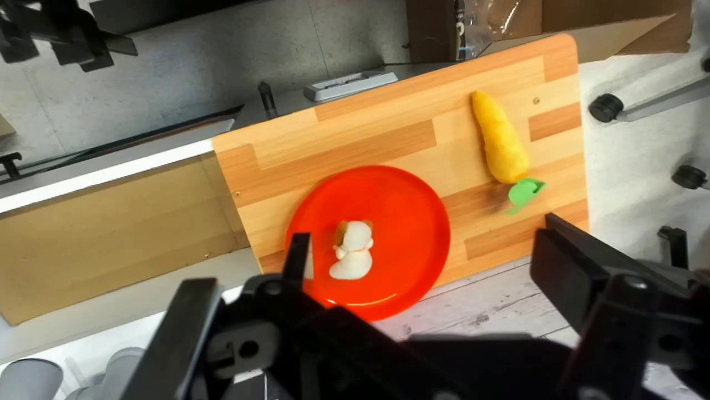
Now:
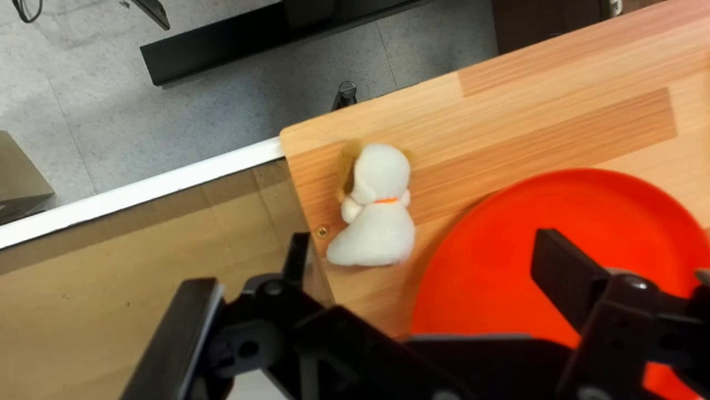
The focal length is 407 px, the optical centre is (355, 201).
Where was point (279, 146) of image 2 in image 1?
[211, 144]
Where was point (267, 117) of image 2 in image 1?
[209, 72]
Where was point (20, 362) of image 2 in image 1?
[43, 267]
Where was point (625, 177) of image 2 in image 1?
[400, 170]
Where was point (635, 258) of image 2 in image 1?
[410, 210]
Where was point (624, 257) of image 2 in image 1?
[404, 210]
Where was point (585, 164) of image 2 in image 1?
[386, 159]
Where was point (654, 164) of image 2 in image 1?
[424, 160]
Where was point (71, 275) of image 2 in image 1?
[75, 212]
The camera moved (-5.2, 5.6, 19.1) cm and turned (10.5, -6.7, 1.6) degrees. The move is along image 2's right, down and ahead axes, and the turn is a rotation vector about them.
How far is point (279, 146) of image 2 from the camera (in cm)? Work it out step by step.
Match in image 1: (211, 144)
Lens distortion: small
Corrected for the turn = (211, 144) rotated by (-10.5, 6.7, -1.6) degrees = (263, 223)
Parallax in y = 223 - 146 = 77 px
Pixels from centre = 223 - 201 = 22 px
Depth = (focal length * move down - pixels from centre * move ahead) / parallax = (407 * 5.6 - 22 * 19.1) / 77 = (2279.2 - 420.2) / 77 = 1859 / 77 = 24.1 cm
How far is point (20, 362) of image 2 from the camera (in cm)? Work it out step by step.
Match in image 1: (43, 267)
Lens distortion: small
Corrected for the turn = (43, 267) rotated by (-10.5, 6.7, -1.6) degrees = (103, 346)
Parallax in x = 103 - 20 = 83 px
Pixels from centre = 103 - 355 = -252 px
Depth = (focal length * move right - pixels from centre * move ahead) / parallax = (407 * (-5.2) - (-252) * 19.1) / 83 = (-2116.4 - (-4813.2)) / 83 = 2696.8 / 83 = 32.5 cm
